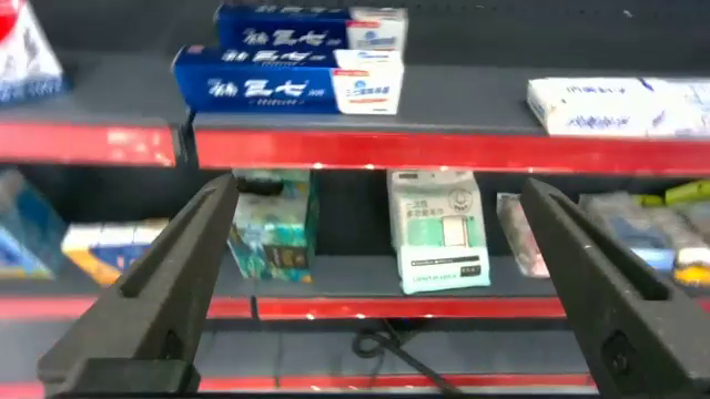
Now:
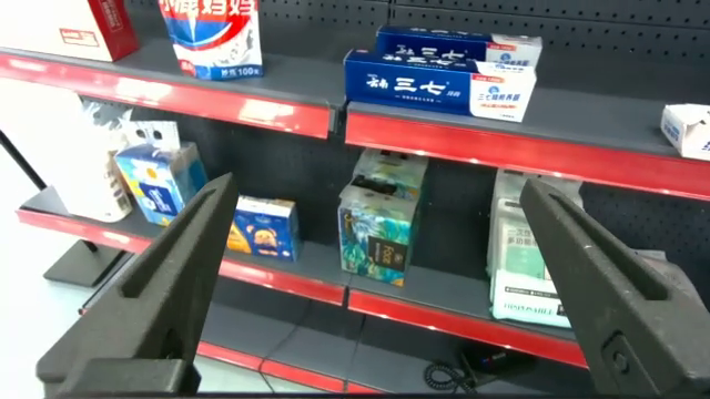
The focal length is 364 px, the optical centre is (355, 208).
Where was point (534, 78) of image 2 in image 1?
[401, 66]
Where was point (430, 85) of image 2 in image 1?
[288, 86]
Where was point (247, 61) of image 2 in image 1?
[38, 73]
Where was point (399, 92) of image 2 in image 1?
[252, 98]
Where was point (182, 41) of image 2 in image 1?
out of view
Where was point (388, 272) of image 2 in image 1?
[293, 271]
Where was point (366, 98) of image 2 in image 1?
[215, 106]
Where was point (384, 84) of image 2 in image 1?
[232, 90]
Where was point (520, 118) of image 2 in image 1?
[394, 110]
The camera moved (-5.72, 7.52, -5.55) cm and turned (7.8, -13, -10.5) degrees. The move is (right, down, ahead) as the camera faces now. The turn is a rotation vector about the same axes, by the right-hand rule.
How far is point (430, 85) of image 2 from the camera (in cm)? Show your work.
Same point in image 1: (288, 86)
Lens distortion: small
With the camera's turn undone = (288, 86) rotated by (-7.8, 13, 10.5) degrees = (390, 138)
Shift in y = 138 - 85 = 53 px
Pixels from centre = 138 - 208 = -70 px
Depth = (focal length * move down - pixels from centre * move ahead) / shift = (364 * 7.52 - (-70) * (-5.55)) / 53 = (2737.28 - 388.5) / 53 = 2348.78 / 53 = 44.3 cm
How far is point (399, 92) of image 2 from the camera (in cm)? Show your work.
Same point in image 1: (252, 98)
Lens distortion: small
With the camera's turn undone = (252, 98) rotated by (-7.8, 13, 10.5) degrees = (355, 144)
Shift in y = 144 - 92 = 52 px
Pixels from centre = 144 - 208 = -64 px
Depth = (focal length * move down - pixels from centre * move ahead) / shift = (364 * 7.52 - (-64) * (-5.55)) / 52 = (2737.28 - 355.2) / 52 = 2382.08 / 52 = 45.8 cm
